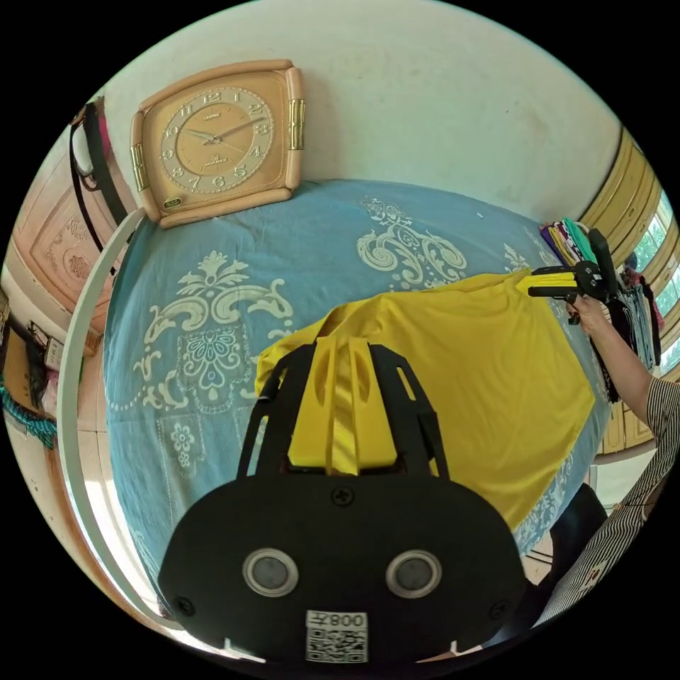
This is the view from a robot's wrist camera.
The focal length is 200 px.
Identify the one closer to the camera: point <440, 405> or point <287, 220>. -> I'd say point <440, 405>.
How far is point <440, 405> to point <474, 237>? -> Best guess: 54.5cm.
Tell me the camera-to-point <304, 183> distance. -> Approximately 49.1cm.
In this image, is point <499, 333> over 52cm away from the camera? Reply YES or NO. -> NO
